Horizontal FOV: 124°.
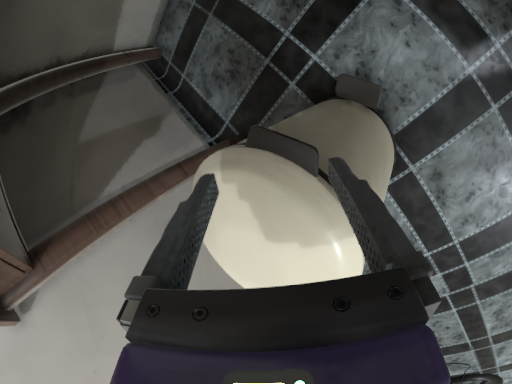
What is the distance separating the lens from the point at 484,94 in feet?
0.90

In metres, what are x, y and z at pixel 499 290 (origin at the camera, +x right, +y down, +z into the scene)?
(0.712, 0.288, 0.380)

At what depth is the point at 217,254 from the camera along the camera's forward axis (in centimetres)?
31.7

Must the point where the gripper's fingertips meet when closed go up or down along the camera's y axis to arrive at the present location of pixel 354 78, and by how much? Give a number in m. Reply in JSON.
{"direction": "up", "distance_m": 0.210}

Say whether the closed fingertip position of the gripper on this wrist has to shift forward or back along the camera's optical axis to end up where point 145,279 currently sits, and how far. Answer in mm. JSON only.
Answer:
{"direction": "back", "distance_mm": 88}

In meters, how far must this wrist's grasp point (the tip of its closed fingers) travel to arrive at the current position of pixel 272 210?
0.06

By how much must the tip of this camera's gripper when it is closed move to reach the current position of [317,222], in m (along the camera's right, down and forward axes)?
(0.042, 0.038, 0.033)

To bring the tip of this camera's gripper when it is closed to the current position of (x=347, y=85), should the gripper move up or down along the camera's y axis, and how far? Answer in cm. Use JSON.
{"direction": "up", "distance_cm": 20.0}

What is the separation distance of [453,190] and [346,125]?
339 mm

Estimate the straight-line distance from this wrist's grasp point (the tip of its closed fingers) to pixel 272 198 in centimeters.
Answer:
4.9

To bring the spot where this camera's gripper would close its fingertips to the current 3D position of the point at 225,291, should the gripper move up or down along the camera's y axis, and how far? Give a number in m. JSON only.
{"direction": "down", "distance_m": 0.040}

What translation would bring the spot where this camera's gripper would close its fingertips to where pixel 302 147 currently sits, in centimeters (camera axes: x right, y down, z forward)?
(2.8, -2.6, 2.6)

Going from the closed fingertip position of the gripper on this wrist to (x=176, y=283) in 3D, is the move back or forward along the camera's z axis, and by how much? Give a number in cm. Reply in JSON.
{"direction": "back", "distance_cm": 7.8}

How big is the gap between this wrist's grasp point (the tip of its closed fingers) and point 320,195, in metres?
0.06

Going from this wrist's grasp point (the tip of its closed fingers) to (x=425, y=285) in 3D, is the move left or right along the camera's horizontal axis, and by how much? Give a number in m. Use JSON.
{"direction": "right", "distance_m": 0.044}

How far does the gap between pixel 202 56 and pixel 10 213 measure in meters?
0.66

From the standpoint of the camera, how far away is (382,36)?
35.2 centimetres

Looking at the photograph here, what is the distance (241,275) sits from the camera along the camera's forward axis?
0.30 metres

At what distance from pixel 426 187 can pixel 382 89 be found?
0.807 feet

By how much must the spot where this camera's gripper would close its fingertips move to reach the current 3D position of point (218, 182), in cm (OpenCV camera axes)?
(-5.1, 0.1, 8.2)
